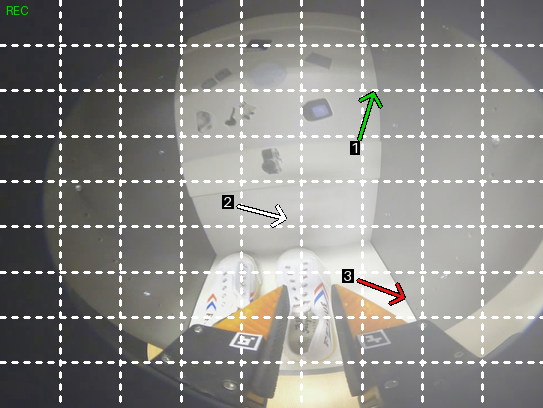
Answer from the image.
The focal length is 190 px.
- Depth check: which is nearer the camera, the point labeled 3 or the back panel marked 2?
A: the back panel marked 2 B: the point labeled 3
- B
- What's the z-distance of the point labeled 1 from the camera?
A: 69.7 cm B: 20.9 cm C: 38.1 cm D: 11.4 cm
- B
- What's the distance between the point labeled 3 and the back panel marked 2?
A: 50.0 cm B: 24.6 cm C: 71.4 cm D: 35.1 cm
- B
